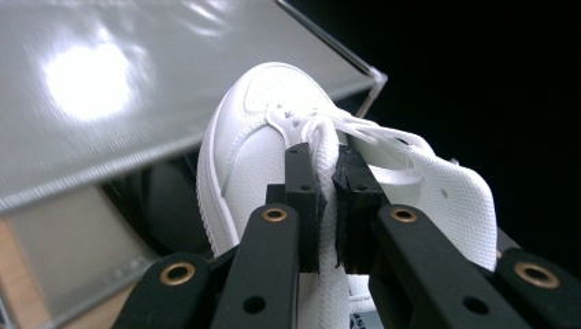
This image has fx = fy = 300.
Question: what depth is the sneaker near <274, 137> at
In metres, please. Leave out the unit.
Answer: 0.157

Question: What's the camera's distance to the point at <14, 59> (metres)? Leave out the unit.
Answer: 0.243

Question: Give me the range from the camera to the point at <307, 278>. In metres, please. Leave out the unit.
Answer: 0.091

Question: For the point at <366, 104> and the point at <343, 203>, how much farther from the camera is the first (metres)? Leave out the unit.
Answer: 0.378

